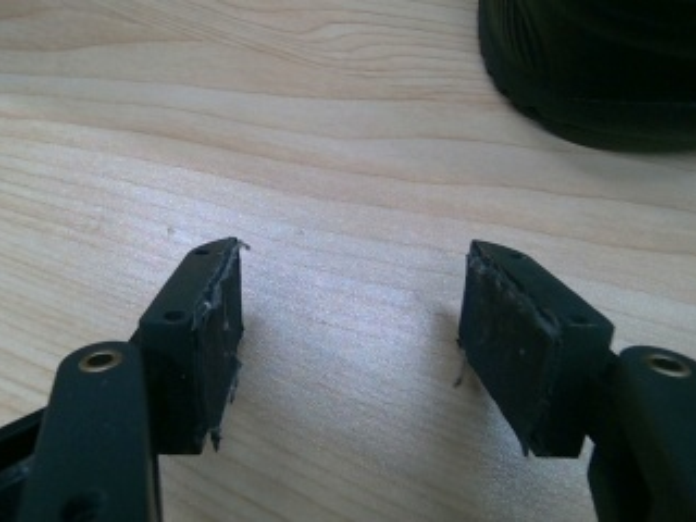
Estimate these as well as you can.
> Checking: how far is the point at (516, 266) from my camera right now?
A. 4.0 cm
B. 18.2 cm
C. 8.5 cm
C.
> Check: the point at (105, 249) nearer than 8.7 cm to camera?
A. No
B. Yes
A.
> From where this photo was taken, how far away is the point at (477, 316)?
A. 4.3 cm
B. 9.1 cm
B.
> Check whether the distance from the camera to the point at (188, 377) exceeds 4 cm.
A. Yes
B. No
A.
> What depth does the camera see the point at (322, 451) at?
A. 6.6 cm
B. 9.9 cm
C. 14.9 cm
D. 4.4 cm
B.
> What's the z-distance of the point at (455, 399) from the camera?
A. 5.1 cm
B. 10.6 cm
B.
